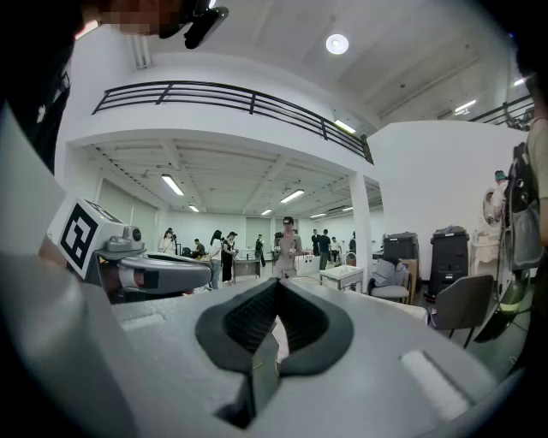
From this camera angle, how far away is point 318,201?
201.83 inches

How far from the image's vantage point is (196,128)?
125.8cm

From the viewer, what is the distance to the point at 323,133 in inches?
93.04

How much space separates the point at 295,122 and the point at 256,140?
116.7 centimetres

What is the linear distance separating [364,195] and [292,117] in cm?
204.8

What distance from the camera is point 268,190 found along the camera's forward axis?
395.8 cm

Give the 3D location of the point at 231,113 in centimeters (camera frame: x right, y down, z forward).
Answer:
(-64.3, -142.3, 146.7)

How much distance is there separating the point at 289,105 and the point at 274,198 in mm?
3050

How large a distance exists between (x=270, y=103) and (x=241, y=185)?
2152mm

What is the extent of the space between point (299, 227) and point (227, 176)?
12.513 ft

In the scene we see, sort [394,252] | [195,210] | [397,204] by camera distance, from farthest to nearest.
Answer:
[195,210] → [397,204] → [394,252]

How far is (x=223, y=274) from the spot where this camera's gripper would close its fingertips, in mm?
4230

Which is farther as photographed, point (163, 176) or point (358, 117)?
point (358, 117)

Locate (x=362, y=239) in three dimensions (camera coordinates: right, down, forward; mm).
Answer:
(1590, 464, 2145)

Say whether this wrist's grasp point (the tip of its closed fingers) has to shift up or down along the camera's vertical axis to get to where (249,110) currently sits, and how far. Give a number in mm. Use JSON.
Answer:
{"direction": "up", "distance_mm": 1760}

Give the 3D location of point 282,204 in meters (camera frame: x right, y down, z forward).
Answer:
(0.220, -0.433, 5.326)

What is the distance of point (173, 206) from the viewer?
497.2cm

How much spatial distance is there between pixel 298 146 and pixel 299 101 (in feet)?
6.135

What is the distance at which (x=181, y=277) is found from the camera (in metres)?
0.107

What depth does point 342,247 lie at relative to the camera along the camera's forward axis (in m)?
5.623

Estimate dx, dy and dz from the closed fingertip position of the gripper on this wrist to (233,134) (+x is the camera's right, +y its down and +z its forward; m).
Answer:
(-0.553, -1.071, 1.321)

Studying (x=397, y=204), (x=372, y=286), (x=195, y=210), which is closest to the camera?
(x=372, y=286)

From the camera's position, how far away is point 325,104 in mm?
2961

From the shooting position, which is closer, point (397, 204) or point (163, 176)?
point (163, 176)

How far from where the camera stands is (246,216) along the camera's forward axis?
5869mm

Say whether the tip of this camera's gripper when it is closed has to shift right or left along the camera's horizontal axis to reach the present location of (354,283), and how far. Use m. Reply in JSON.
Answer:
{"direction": "right", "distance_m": 1.360}
